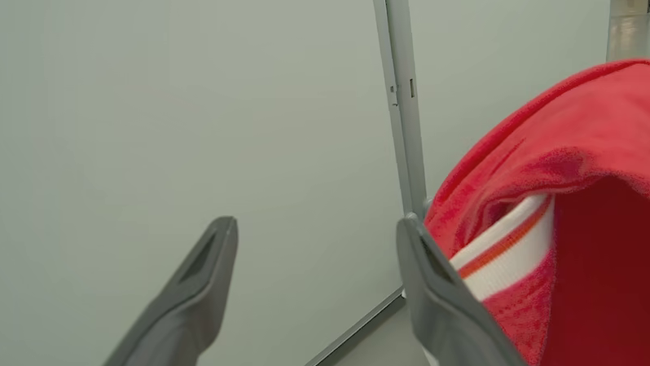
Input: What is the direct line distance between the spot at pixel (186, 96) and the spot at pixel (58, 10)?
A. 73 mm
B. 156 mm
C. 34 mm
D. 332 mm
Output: B.
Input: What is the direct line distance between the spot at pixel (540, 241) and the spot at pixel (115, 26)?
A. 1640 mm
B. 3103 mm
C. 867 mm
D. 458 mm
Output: D.
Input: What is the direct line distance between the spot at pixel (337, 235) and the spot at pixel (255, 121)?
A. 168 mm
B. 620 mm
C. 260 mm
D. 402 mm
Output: C.
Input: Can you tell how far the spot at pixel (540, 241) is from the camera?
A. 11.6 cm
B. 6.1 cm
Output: A.
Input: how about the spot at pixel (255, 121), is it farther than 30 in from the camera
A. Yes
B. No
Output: B.
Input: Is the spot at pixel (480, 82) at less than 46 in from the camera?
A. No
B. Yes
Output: B.
